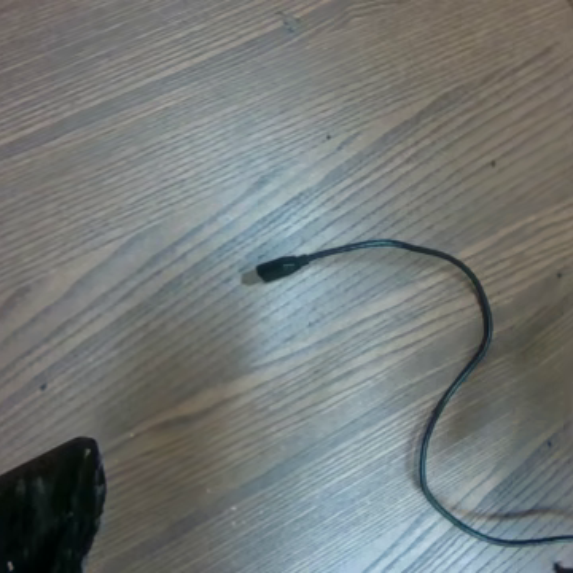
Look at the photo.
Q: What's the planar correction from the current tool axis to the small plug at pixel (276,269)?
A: 0.063 meters to the left, then 0.085 meters down
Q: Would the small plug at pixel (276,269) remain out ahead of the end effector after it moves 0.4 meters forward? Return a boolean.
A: false
